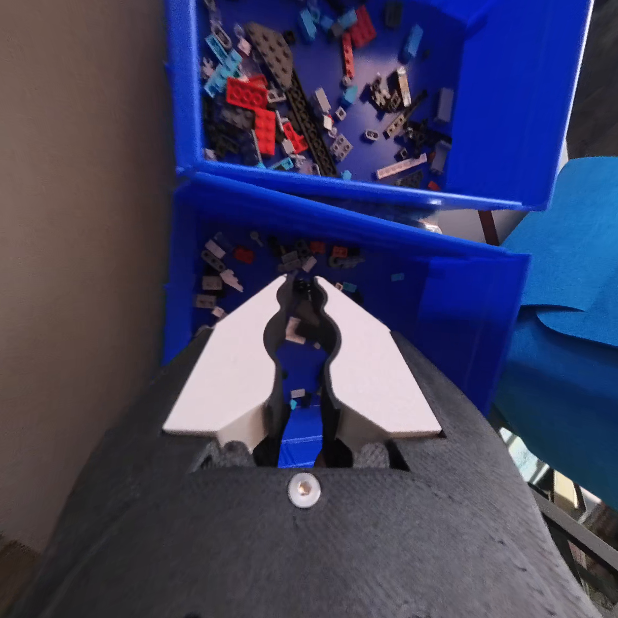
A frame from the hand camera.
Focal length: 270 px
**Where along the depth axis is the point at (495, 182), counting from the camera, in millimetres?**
264

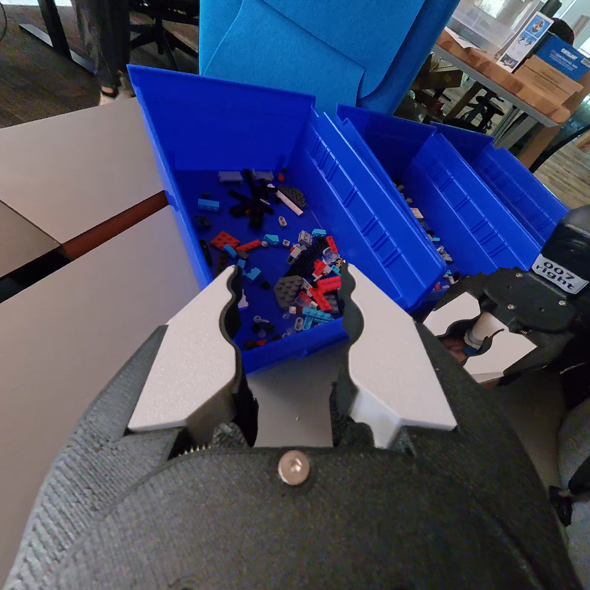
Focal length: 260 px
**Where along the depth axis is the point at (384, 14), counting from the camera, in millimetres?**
307

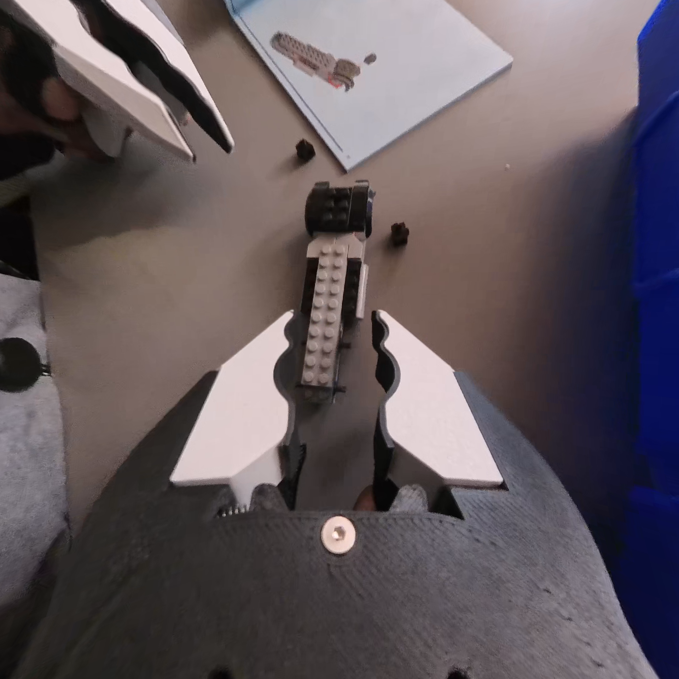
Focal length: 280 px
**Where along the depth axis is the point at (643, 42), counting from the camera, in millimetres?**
138

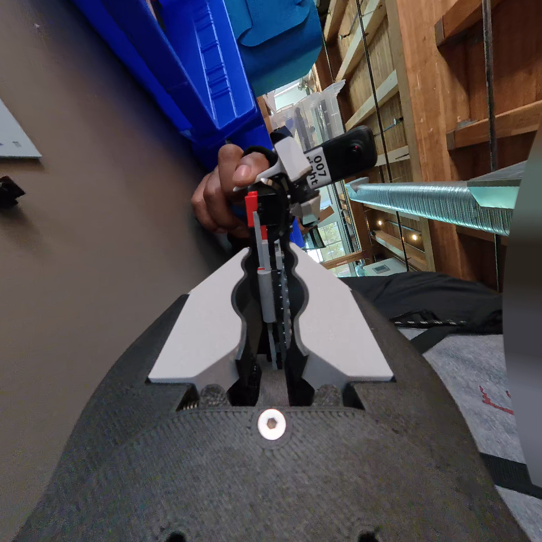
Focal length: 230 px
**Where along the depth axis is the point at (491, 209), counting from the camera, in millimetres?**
1967

